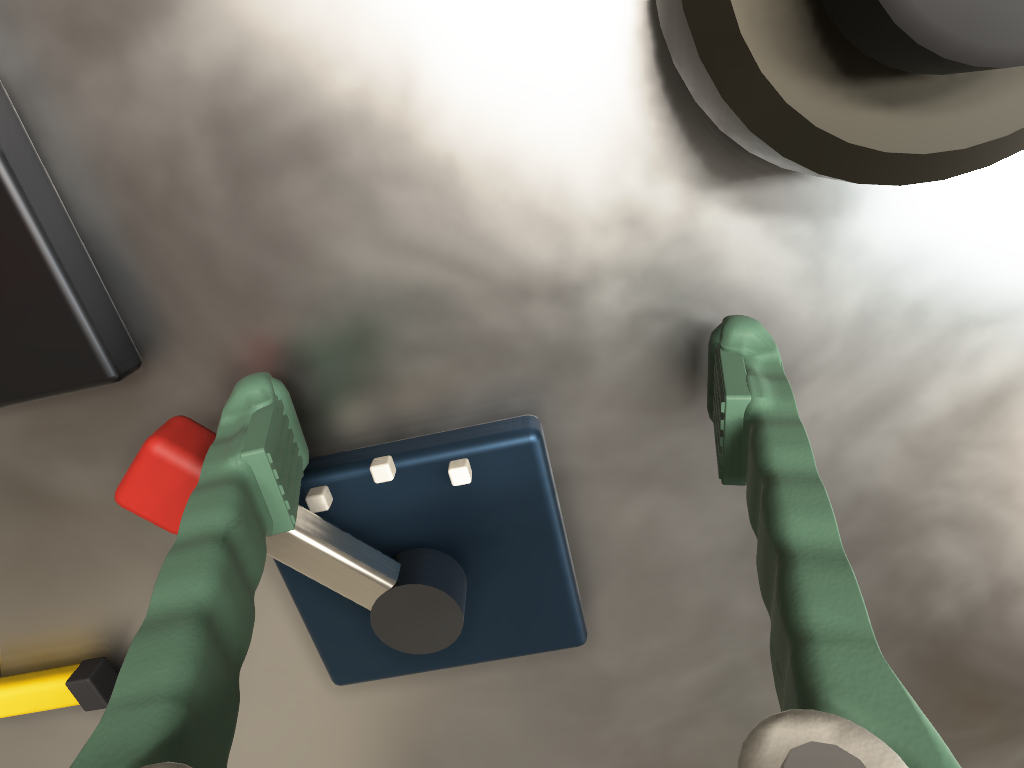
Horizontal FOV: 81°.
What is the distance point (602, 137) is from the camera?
156 millimetres

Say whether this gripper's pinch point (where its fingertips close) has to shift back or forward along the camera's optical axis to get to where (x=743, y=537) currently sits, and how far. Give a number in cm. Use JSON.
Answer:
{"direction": "forward", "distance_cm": 3.2}

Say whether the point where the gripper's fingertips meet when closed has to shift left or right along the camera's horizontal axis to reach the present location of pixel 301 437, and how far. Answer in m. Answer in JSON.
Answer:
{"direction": "left", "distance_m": 0.059}

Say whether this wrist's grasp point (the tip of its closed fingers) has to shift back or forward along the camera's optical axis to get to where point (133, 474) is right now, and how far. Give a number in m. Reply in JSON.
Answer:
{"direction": "back", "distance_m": 0.024}

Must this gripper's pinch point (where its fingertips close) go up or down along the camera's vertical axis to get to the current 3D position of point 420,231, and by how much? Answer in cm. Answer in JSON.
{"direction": "up", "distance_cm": 4.5}

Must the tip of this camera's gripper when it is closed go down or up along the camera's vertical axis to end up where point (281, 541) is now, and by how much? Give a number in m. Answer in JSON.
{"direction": "down", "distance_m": 0.041}

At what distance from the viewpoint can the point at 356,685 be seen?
237 millimetres

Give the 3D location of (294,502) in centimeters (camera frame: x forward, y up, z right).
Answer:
(15.5, -3.1, -5.7)

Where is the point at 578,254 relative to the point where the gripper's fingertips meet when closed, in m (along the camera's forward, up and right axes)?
(-0.008, 0.039, 0.023)

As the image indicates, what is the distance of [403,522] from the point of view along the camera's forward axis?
0.615 feet

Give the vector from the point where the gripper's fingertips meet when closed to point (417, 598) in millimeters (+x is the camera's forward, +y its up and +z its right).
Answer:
(-2, -61, -24)

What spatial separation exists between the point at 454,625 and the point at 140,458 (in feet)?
0.323

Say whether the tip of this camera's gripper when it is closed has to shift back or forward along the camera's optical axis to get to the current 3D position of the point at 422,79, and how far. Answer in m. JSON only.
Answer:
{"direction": "back", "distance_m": 0.026}

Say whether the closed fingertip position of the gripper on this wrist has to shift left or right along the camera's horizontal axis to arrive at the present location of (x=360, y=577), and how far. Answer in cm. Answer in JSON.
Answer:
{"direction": "left", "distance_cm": 4.0}

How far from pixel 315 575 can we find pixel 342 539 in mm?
12

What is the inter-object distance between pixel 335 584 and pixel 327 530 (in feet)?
0.052

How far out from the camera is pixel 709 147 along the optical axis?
15.7cm

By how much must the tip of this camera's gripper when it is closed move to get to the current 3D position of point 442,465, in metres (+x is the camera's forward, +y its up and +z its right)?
(0.002, -0.022, -0.017)

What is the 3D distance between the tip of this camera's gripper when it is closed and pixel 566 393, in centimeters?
2.3

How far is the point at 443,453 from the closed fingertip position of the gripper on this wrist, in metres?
0.025
